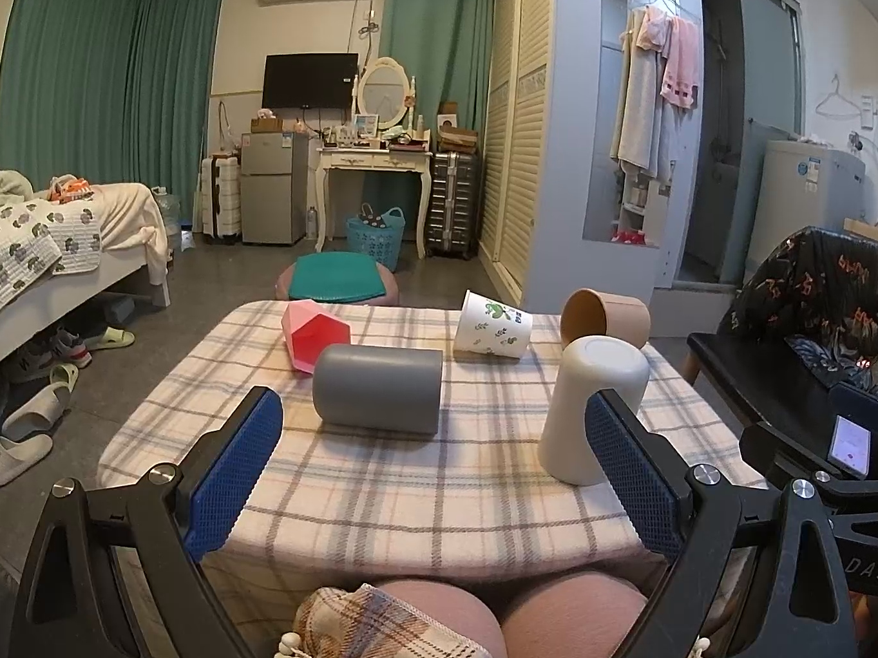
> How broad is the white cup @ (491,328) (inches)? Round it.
3 in
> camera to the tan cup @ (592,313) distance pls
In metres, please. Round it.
0.47 m
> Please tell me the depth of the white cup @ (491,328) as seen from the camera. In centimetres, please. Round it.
42 cm
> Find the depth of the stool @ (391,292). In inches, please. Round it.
30 in
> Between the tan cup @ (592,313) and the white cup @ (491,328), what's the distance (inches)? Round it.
6 in
